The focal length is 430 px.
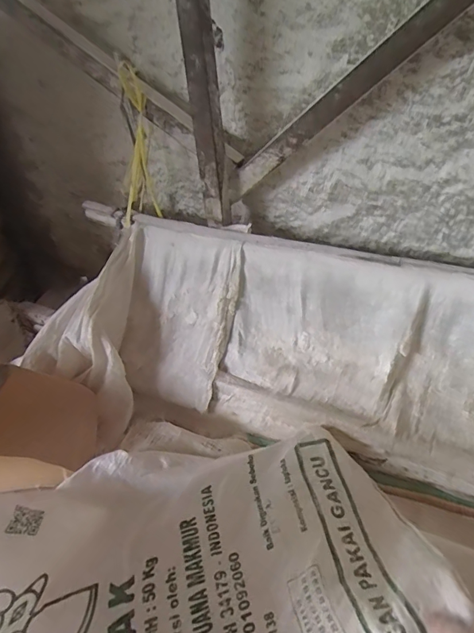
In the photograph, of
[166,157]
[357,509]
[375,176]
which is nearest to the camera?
[357,509]

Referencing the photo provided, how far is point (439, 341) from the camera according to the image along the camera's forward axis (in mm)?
822

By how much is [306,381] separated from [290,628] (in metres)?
0.447

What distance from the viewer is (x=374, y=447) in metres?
0.823

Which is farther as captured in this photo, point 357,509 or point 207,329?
point 207,329

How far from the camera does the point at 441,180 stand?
33.23 inches

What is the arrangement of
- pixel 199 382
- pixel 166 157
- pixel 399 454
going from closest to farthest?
pixel 399 454 → pixel 199 382 → pixel 166 157

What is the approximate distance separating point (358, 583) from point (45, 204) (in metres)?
1.403

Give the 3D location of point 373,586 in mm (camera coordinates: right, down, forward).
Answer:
(193, 383, 608)

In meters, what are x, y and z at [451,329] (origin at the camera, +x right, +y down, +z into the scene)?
(0.405, 0.024, 0.809)

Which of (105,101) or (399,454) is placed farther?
(105,101)

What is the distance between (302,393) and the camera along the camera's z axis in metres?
0.923

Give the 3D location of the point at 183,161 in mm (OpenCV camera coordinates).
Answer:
(-136, -397, 1096)

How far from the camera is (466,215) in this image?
2.803ft

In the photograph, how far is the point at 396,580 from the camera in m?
0.603

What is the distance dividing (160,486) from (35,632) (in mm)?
273

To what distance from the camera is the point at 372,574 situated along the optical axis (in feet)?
2.052

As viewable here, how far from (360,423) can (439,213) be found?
45.4 cm

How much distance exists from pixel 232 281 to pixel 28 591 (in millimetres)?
683

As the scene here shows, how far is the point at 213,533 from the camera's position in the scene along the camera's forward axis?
717 mm

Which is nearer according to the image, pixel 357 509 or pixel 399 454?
pixel 357 509

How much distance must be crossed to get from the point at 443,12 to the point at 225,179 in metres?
0.503

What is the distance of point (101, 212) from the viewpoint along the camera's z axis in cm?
118.5
